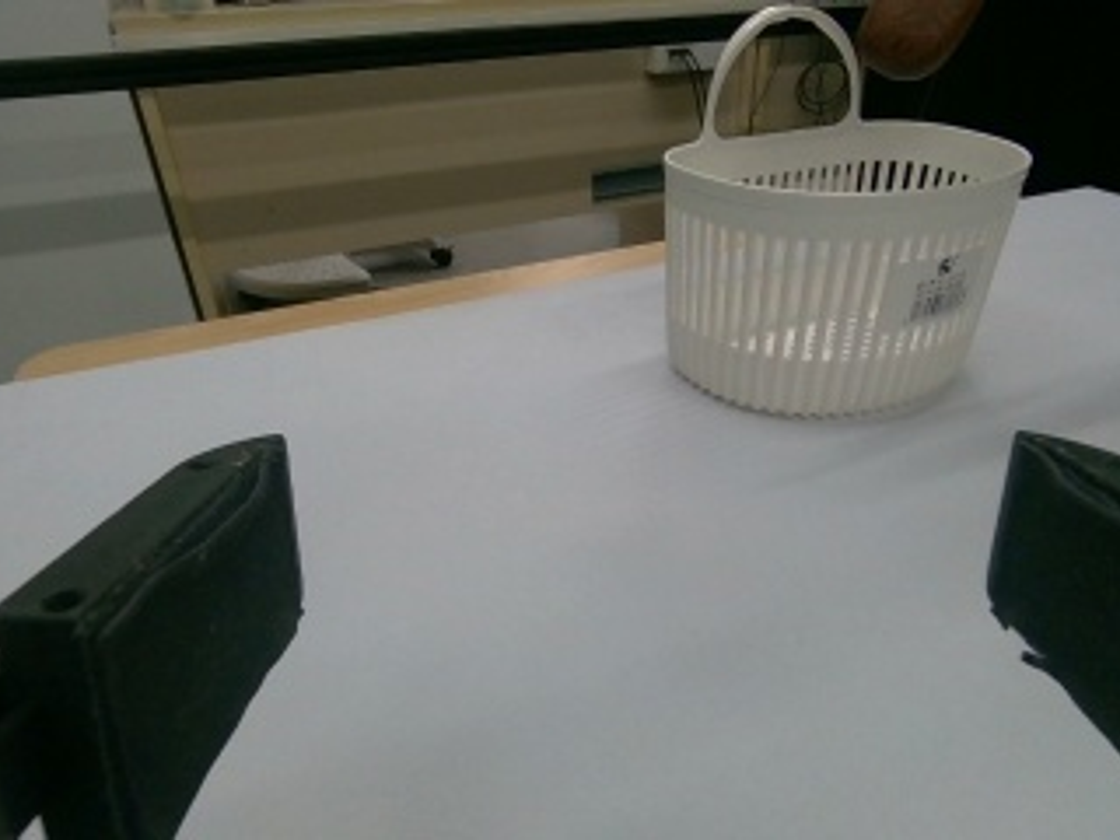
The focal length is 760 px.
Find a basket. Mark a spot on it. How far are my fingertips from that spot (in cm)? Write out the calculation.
Where the fingertips would meet: pixel (629, 463), depth ≈ 11.2 cm
Basket: pixel (841, 278), depth ≈ 29.2 cm
Forward = object depth - fingertip depth = 29.2 - 11.2 = 18.0 cm
Right of the fingertips ≈ 9.9 cm
Down from the fingertips ≈ -6.1 cm
Distance = √(forward² + right² + down²) = √(18.0² + 9.9² + (-6.1)²) = 21.4 cm
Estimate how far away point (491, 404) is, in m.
0.352
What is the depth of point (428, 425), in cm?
33.8
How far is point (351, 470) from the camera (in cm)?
30.9
